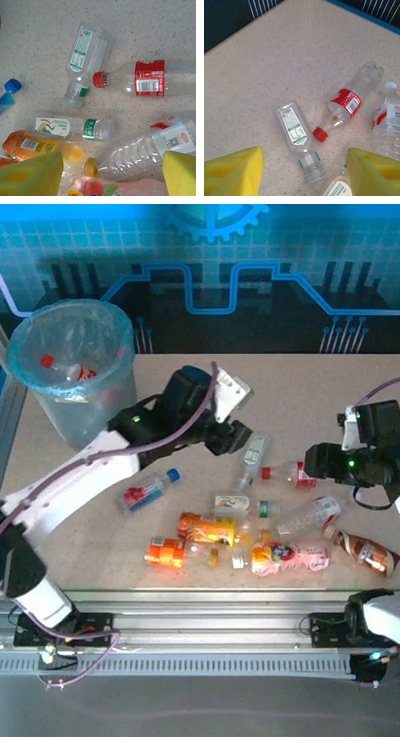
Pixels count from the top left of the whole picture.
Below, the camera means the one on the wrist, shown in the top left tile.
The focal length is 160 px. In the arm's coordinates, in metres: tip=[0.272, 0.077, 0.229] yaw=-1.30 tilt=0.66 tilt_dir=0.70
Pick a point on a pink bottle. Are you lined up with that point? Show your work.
Pink bottle: pixel (101, 190)
Going straight down, the gripper lands at: (144, 134)
Offset right in the picture ≈ -0.072 m
Offset up in the picture ≈ -0.091 m
Picture right, in the arm's axes = (cos(yaw), sin(yaw)) = (cos(-1.30), sin(-1.30)) = (0.267, -0.964)
Picture up, in the arm's axes = (-sin(yaw), cos(yaw)) = (0.964, 0.267)
Move = offset right · picture right + offset up · picture up = -0.072 · (0.267, -0.964) + (-0.091) · (0.964, 0.267) = (-0.107, 0.045) m
New position = tip + move = (0.272, 0.077) + (-0.107, 0.045) = (0.165, 0.122) m
Distance to move = √((-0.107)² + 0.045²) = 0.116 m
Lined up (within 0.02 m)? 0.116 ≥ 0.02, so no
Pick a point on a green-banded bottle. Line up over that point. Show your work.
Green-banded bottle: pixel (70, 127)
Going straight down, the gripper lands at: (144, 134)
Offset right in the picture ≈ -0.129 m
Offset up in the picture ≈ 0.011 m
Picture right, in the arm's axes = (cos(yaw), sin(yaw)) = (cos(-1.30), sin(-1.30)) = (0.267, -0.964)
Picture up, in the arm's axes = (-sin(yaw), cos(yaw)) = (0.964, 0.267)
Move = offset right · picture right + offset up · picture up = -0.129 · (0.267, -0.964) + 0.011 · (0.964, 0.267) = (-0.024, 0.127) m
New position = tip + move = (0.272, 0.077) + (-0.024, 0.127) = (0.248, 0.204) m
Distance to move = √((-0.024)² + 0.127²) = 0.129 m
Lined up before the move (within 0.02 m)? 0.129 ≥ 0.02, so no
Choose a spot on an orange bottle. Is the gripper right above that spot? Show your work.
Orange bottle: pixel (36, 147)
Going straight down, the gripper lands at: (144, 134)
Offset right in the picture ≈ -0.207 m
Offset up in the picture ≈ -0.030 m
Picture right, in the arm's axes = (cos(yaw), sin(yaw)) = (cos(-1.30), sin(-1.30)) = (0.267, -0.964)
Picture up, in the arm's axes = (-sin(yaw), cos(yaw)) = (0.964, 0.267)
Move = offset right · picture right + offset up · picture up = -0.207 · (0.267, -0.964) + (-0.030) · (0.964, 0.267) = (-0.084, 0.192) m
New position = tip + move = (0.272, 0.077) + (-0.084, 0.192) = (0.188, 0.269) m
Distance to move = √((-0.084)² + 0.192²) = 0.210 m
Lined up (within 0.02 m)? 0.210 ≥ 0.02, so no
